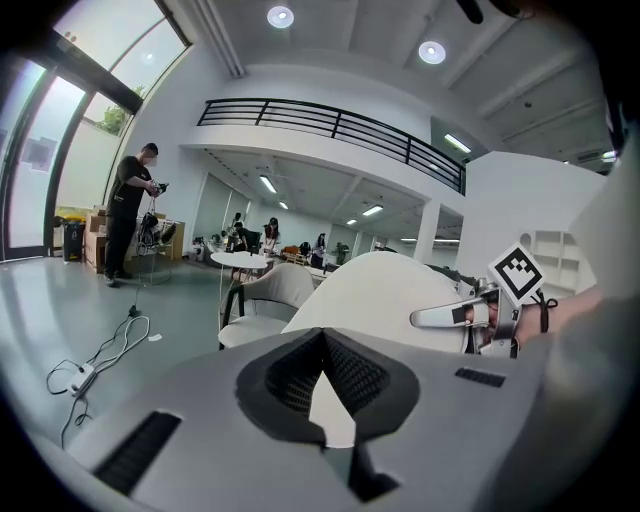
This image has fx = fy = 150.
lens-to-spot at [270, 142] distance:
2.2 m
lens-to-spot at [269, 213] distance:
5.2 m
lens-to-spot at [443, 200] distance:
2.4 m
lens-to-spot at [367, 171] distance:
2.3 m
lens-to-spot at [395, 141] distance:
2.4 m
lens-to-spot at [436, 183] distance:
2.3 m
